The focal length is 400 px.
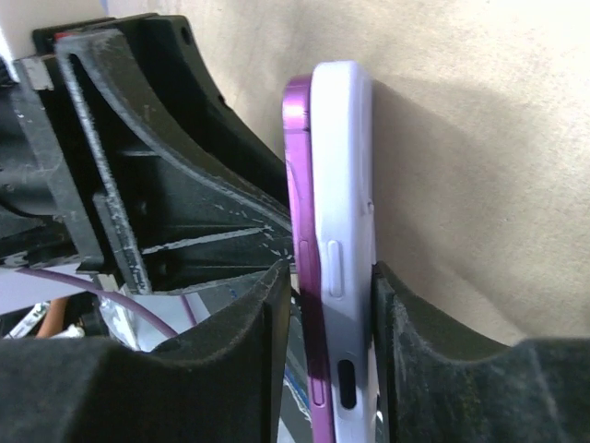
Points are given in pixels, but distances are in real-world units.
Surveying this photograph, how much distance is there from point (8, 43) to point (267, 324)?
117 mm

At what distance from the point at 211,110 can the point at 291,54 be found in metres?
0.059

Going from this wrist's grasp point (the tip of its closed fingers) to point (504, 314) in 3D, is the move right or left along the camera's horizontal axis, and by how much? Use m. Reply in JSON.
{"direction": "right", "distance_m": 0.062}

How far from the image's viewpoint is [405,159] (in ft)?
0.525

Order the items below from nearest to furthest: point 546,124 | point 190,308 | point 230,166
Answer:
point 546,124 → point 230,166 → point 190,308

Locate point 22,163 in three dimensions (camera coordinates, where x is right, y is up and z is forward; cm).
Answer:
(-10.2, 2.2, 16.0)

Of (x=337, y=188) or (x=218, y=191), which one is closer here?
(x=337, y=188)

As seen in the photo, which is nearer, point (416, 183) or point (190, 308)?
point (416, 183)

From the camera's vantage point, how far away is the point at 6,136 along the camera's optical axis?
15.9 cm

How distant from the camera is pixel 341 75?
11.4cm

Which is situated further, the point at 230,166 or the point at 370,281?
the point at 230,166

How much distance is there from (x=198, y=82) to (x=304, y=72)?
5.6 centimetres

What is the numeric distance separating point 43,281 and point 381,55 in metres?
0.953

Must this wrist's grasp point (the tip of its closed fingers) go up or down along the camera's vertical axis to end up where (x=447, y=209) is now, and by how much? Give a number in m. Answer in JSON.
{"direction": "up", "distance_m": 0.022}

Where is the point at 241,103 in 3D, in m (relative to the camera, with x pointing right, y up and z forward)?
(-0.034, 0.077, 0.267)

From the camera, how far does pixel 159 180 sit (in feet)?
0.522

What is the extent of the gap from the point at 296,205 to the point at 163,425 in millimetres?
82

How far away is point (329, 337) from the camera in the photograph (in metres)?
0.128

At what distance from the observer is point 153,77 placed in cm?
17.7

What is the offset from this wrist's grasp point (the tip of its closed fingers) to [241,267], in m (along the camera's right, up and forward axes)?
(-0.036, -0.002, 0.029)

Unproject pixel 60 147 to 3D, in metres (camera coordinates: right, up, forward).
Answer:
(-0.079, 0.025, 0.143)

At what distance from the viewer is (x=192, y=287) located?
175 mm

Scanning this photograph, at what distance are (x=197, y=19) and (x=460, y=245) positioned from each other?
25.2 cm

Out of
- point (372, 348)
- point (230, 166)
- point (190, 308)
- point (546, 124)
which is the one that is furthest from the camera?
point (190, 308)

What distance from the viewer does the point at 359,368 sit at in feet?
0.423

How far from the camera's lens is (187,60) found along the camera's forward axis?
175mm

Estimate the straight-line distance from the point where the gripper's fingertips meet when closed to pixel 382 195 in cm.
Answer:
4.7
